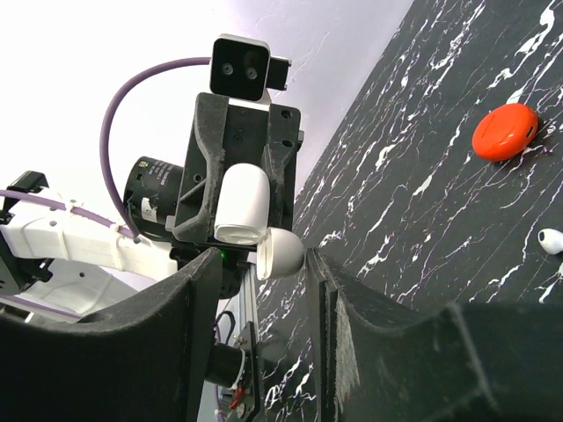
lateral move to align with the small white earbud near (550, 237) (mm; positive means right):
171
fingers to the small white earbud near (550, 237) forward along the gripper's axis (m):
0.04
